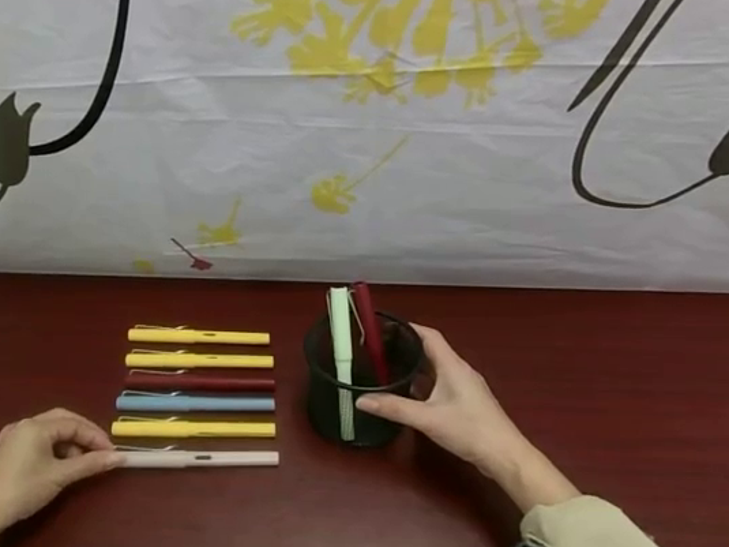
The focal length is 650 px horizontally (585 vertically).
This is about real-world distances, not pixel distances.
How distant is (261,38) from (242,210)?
180mm

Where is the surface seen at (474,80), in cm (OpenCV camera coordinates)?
(7.9, -15.9, 50.3)

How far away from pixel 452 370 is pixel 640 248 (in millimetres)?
268

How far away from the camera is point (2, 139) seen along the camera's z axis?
49.3 cm

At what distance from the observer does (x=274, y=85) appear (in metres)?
0.488

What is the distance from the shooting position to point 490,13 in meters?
0.465

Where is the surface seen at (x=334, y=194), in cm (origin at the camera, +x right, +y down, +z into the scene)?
(-2.7, -7.6, 57.3)

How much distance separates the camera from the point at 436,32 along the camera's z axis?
47.0cm

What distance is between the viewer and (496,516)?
20.14 inches

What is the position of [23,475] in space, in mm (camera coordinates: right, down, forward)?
(-242, 162, 433)

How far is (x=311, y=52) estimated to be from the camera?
0.470 metres

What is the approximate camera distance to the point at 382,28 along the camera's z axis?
0.462 metres

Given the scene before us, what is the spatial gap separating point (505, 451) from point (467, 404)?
0.132 ft

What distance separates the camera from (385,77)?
492 millimetres

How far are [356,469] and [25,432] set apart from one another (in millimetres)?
259

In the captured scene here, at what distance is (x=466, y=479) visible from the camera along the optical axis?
530 mm
